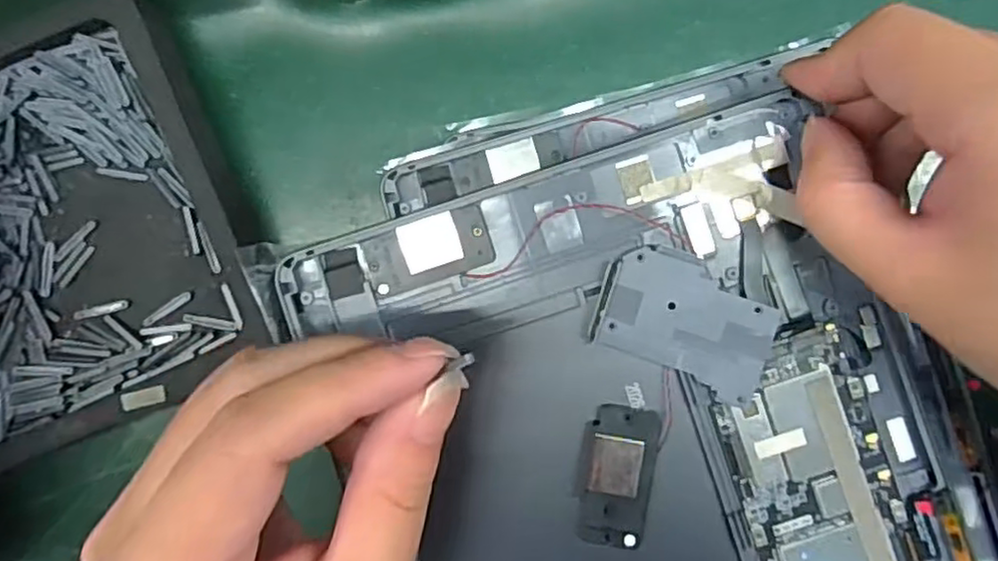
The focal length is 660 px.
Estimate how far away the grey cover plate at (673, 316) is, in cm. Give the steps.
Endpoints: (604, 280), (771, 356)
True span ≈ 5.3 cm
Span in pixels = √((771 − 604)² + (356 − 280)²) = 183 px
Distance from the camera = focal length × true span ÷ span in pixels = 660 × 5.3 ÷ 183 = 19.1 cm
